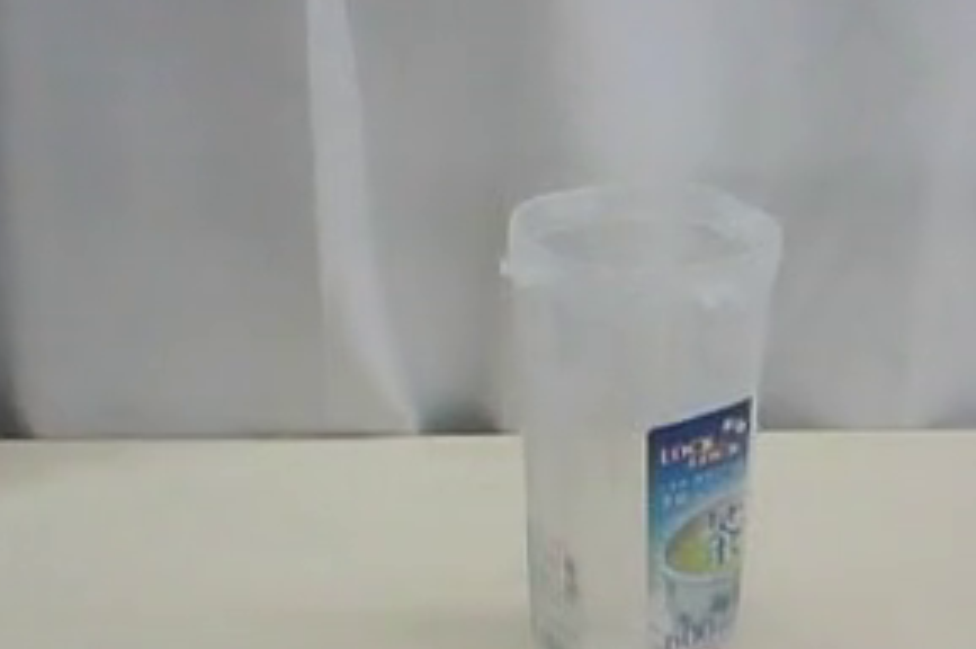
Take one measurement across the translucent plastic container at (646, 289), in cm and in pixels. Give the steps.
Actual size ≈ 6.9 cm
Opposite edges: (525, 463), (748, 463)
Apparent size = 748 - 525 = 223 px
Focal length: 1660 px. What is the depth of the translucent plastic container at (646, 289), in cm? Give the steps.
Distance = focal length · actual size / apparent size = 1660 · 6.9 / 223 = 51.4 cm
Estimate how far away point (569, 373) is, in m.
0.487
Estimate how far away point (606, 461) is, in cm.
49.4
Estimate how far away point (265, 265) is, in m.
0.696
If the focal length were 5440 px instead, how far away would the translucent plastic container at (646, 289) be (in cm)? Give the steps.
Distance = focal length · actual size / apparent size = 5440 · 6.9 / 223 = 168.3 cm
